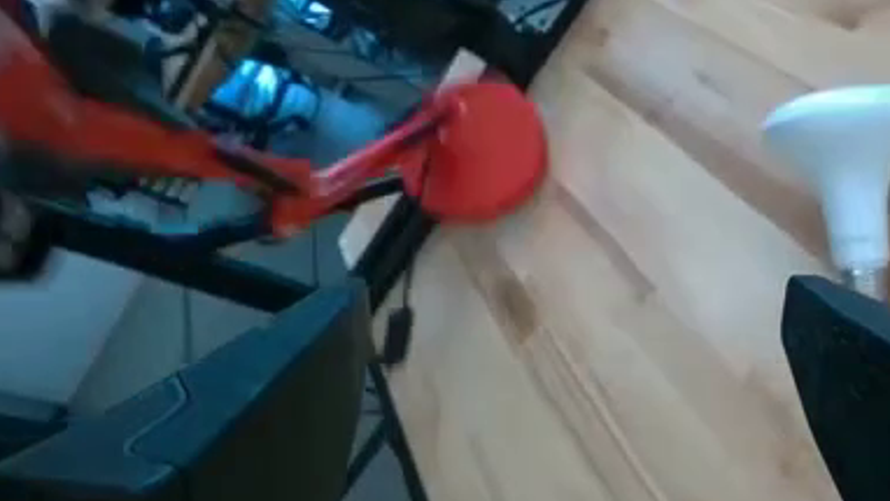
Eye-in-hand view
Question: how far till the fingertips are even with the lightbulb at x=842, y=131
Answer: Around 0.307 m.

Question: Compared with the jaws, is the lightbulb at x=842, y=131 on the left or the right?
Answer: Right.

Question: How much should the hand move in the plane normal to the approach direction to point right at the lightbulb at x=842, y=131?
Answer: Right: 0.159 m, then down: 0.062 m.

